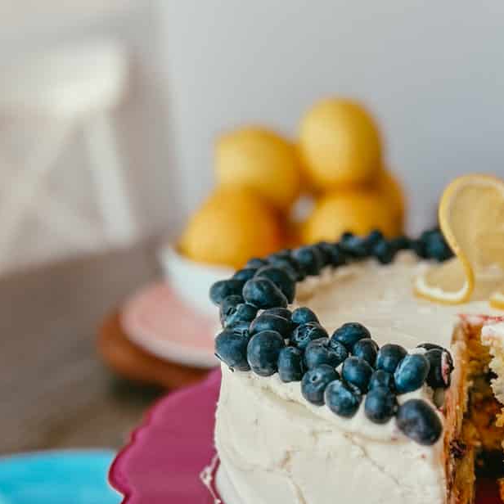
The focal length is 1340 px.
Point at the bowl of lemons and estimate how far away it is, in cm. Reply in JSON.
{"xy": [286, 195], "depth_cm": 82.2}
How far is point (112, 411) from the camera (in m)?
0.717
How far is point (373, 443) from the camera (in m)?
0.479
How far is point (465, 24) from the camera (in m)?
1.217
